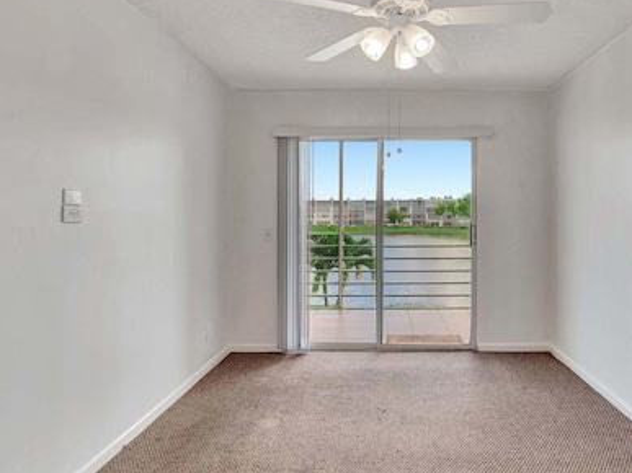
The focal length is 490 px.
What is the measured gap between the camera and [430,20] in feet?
6.38

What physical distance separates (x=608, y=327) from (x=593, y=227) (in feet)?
2.27

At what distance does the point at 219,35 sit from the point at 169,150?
77 centimetres

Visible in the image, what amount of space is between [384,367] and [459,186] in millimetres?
1694

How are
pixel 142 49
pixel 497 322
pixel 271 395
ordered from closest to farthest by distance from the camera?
1. pixel 142 49
2. pixel 271 395
3. pixel 497 322

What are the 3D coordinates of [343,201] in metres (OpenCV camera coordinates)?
(0.27, -0.32, 4.44)

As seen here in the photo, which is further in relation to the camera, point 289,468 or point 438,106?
point 438,106

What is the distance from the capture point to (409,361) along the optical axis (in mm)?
4009

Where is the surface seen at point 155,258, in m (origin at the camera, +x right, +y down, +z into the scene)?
(-0.90, 0.12, 3.04)

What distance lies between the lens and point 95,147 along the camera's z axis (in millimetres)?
2441

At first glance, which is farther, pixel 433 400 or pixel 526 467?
pixel 433 400

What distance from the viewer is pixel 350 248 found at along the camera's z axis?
4.44 meters

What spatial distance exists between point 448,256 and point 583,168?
139 centimetres

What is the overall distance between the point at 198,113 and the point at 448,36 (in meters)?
1.85

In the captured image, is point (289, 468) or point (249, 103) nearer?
point (289, 468)

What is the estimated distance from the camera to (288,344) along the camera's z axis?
14.4 feet

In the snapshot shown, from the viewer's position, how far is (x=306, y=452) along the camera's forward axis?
8.40ft

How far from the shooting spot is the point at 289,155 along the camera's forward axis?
14.2ft

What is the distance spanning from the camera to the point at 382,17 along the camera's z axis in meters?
2.01

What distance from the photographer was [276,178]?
171 inches

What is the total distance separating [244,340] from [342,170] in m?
1.72

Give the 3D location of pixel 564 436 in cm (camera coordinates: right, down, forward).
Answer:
(136, 110, 254)

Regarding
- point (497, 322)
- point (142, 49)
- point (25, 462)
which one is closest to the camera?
point (25, 462)
